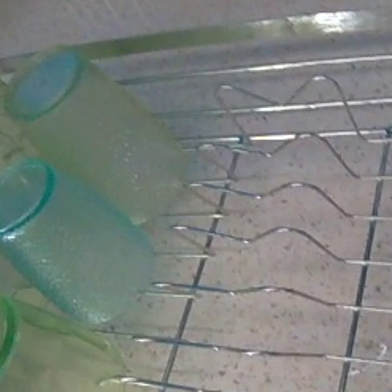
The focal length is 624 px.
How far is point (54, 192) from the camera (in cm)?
35.1
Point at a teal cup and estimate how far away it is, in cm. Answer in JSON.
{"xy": [64, 243], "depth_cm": 35.9}
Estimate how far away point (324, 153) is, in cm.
45.3
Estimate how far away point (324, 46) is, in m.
0.510
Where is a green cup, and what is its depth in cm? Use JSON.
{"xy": [16, 367], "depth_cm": 31.5}
